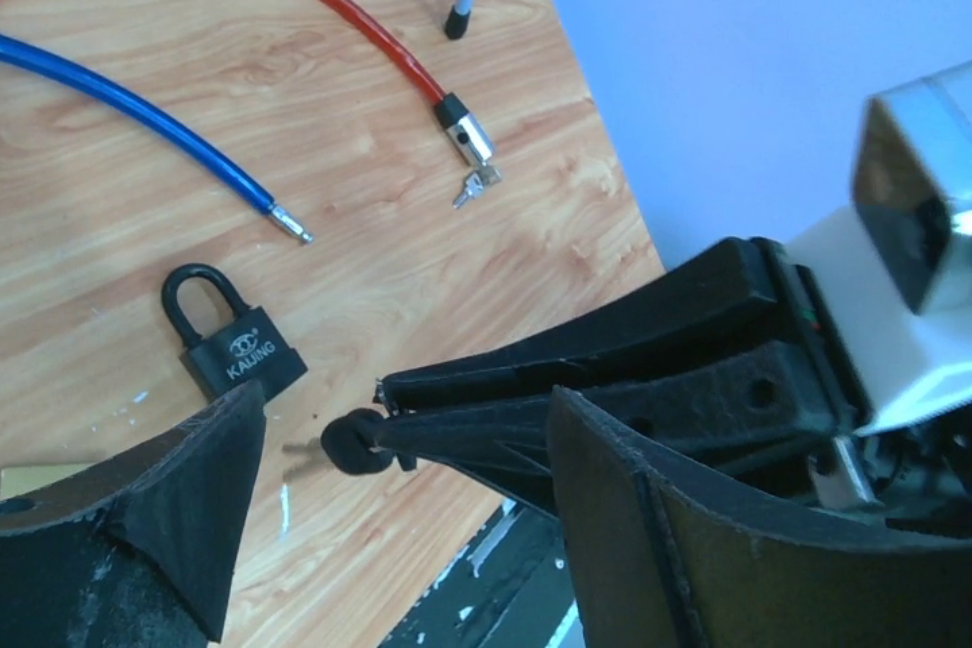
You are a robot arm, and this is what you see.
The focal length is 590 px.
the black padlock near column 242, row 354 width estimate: 2 in
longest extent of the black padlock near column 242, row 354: 3 in
